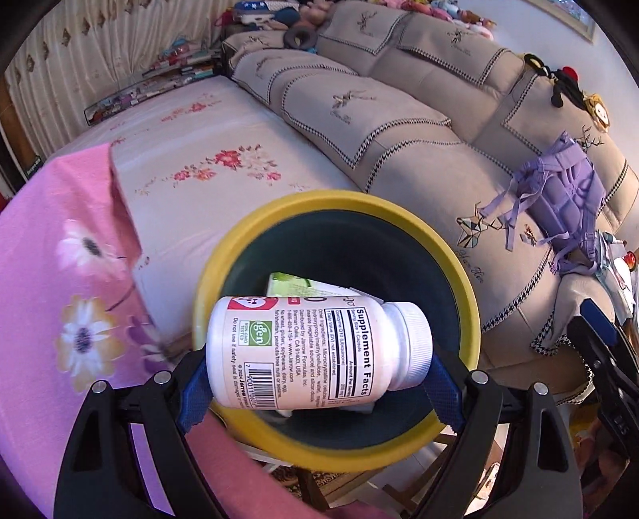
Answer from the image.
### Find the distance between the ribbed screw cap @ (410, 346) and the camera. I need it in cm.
8.7 cm

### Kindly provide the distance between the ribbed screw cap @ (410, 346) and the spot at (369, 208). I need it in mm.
164 mm

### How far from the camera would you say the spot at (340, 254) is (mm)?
274 mm

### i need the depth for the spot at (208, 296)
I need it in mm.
160 mm

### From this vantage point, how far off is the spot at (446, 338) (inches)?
7.8 in

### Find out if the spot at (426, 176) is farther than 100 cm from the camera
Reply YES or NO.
NO

